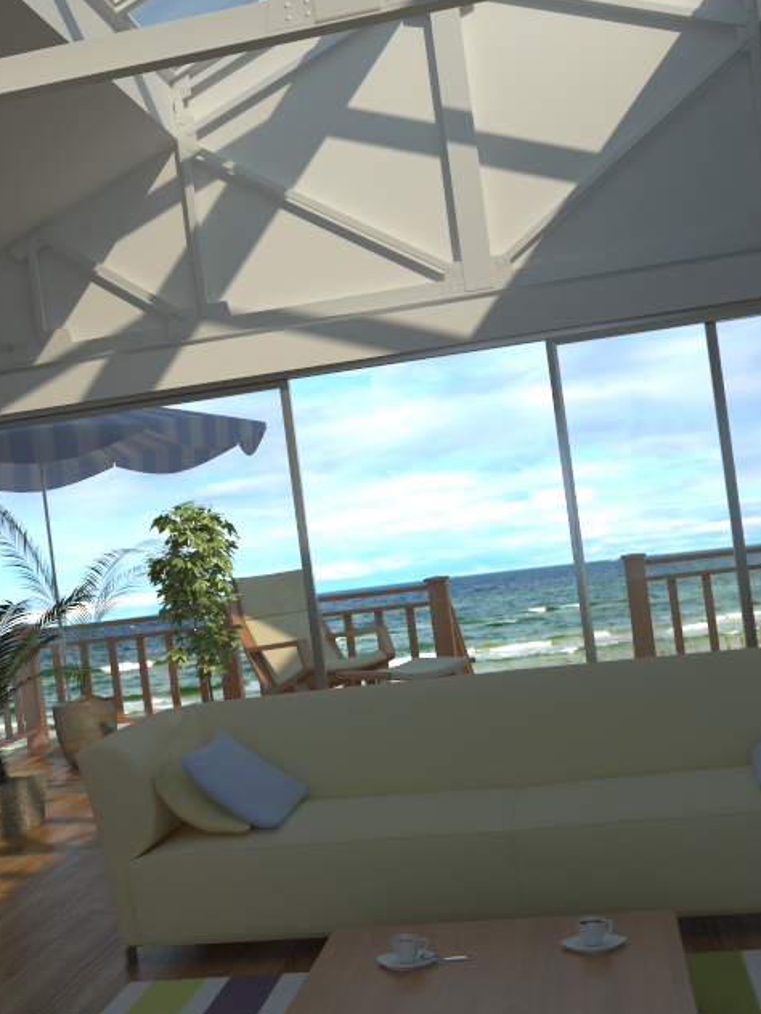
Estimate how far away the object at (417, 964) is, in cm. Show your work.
Opposite edges: (377, 963), (438, 960)
Real size: about 13.3 cm
Size in pixels = sqrt((438 - 377)^2 + (963 - 960)^2) = 61 px
Focal length: about 1420 px
Depth = focal length * real size / size in pixels = 1420 * 13.3 / 61 = 309.6 cm
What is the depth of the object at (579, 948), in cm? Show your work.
Opposite edges: (560, 943), (626, 938)
Real size: about 14.4 cm
Size in pixels = sqrt((626 - 560)^2 + (943 - 938)^2) = 66 px
Depth = focal length * real size / size in pixels = 1420 * 14.4 / 66 = 309.8 cm
